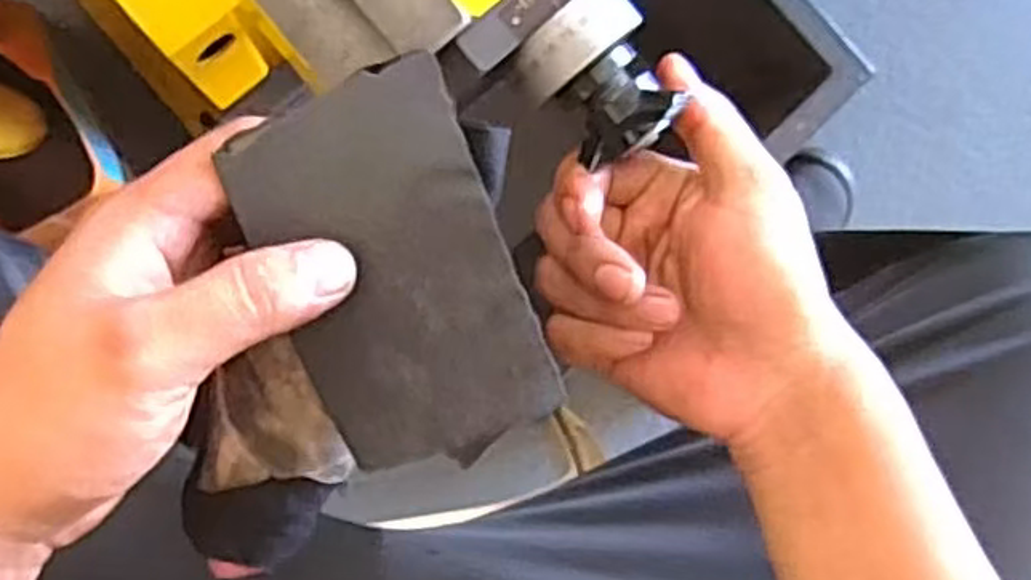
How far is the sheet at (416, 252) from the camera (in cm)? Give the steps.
Opposite edges: (316, 95), (465, 465)
Real span ~ 11.7 cm
Span in pixels = sqrt((465 - 316)**2 + (465 - 95)**2) = 399 px
Focal length ~ 1020 px
Distance from the camera = focal length * real span / span in pixels = 1020 * 11.7 / 399 = 29.9 cm
